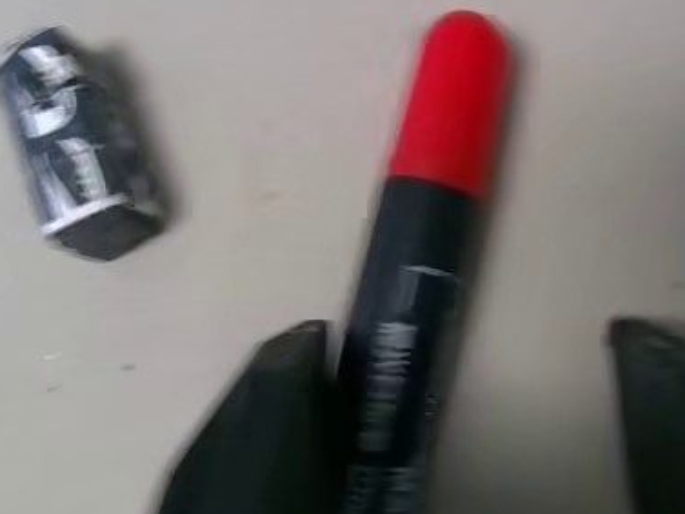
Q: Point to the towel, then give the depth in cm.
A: no towel visible
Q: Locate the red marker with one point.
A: (416, 306)
